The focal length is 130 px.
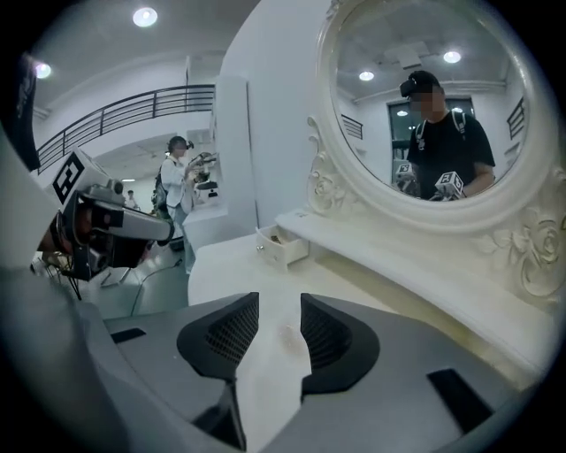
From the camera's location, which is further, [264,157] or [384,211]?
[264,157]

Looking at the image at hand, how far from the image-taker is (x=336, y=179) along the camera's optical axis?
34.1cm

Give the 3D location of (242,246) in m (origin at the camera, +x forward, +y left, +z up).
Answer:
(0.472, 0.144, -0.068)

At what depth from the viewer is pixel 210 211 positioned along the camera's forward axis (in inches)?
45.49

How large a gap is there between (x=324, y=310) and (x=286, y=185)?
0.608 metres

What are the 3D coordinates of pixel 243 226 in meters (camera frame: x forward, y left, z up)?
(1.113, 0.330, 0.006)

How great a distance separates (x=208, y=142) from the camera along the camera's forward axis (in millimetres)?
2614

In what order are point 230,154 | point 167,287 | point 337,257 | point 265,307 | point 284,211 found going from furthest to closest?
point 167,287 → point 230,154 → point 284,211 → point 337,257 → point 265,307

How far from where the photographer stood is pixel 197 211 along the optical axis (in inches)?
48.10

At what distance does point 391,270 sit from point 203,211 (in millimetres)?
1462

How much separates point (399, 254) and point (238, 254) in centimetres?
42.4

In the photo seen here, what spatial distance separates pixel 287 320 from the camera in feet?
0.660

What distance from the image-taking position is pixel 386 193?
0.235m

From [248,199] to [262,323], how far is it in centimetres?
97.5

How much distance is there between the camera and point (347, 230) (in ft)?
1.033

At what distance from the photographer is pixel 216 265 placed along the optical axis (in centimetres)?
36.3

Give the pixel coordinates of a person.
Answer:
[178,189]

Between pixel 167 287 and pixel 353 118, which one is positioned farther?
pixel 167 287
